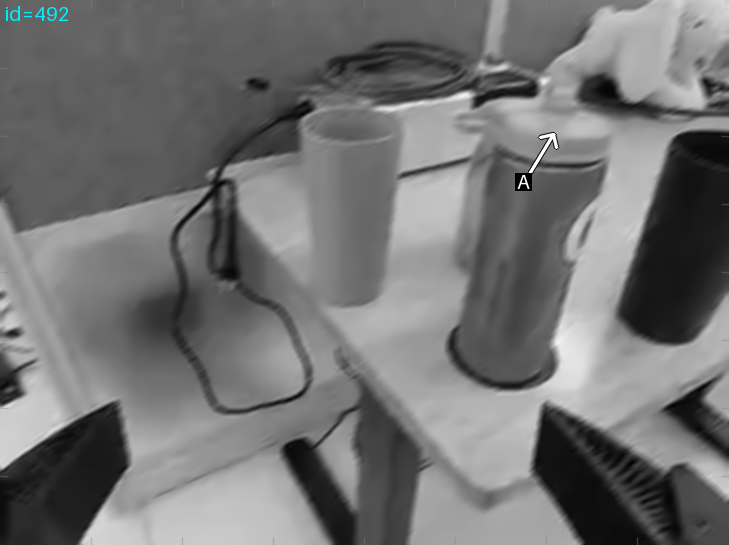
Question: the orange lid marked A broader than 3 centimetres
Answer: yes

